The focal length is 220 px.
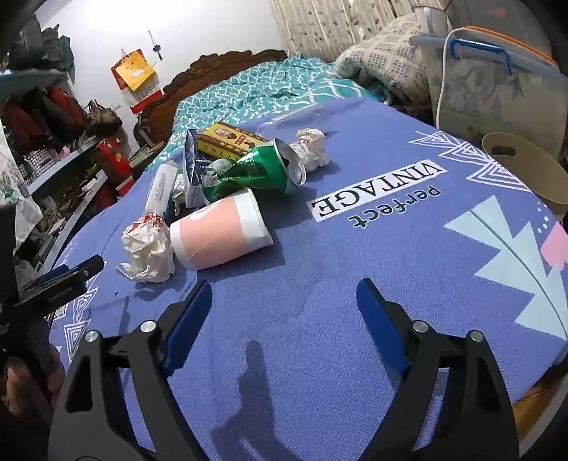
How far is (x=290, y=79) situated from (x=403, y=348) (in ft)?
5.53

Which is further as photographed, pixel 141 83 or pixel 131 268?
pixel 141 83

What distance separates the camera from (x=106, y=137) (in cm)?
145.6

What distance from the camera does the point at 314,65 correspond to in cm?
145.8

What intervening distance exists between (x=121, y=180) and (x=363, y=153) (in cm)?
212.4

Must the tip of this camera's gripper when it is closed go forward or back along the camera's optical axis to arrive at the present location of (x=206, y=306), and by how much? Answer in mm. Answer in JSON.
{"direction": "back", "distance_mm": 26}

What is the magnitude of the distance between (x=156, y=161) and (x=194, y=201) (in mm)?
567

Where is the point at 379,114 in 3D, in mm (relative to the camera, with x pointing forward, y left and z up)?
(386, -203, 242)

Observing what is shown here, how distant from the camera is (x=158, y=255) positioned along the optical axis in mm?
181

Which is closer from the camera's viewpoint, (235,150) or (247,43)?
(235,150)

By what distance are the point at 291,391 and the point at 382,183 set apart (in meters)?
0.21

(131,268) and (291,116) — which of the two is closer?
(131,268)

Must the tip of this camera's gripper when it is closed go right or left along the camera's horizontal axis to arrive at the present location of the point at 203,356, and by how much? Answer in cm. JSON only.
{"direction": "left", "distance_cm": 6.1}

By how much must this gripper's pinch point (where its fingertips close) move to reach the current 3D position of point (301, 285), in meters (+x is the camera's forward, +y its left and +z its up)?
(0.029, -0.012, -0.006)

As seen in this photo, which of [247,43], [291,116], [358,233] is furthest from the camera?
[247,43]

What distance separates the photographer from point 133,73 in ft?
4.46

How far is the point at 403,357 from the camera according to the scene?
58mm

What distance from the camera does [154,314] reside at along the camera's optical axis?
6.93 inches

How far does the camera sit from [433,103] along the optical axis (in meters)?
0.42

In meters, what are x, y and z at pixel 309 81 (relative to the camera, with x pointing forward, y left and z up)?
(1.009, -0.140, 0.816)

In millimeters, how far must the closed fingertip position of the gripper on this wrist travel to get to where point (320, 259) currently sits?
51

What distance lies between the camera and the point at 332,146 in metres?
0.32

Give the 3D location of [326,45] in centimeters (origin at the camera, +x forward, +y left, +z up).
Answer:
(134.4, -36.0, 154.3)

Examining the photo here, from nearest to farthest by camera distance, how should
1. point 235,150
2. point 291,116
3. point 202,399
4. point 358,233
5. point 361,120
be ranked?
1. point 202,399
2. point 358,233
3. point 235,150
4. point 291,116
5. point 361,120

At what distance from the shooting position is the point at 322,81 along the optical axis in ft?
2.41

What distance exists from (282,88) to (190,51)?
4.854 feet

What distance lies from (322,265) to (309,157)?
14.4cm
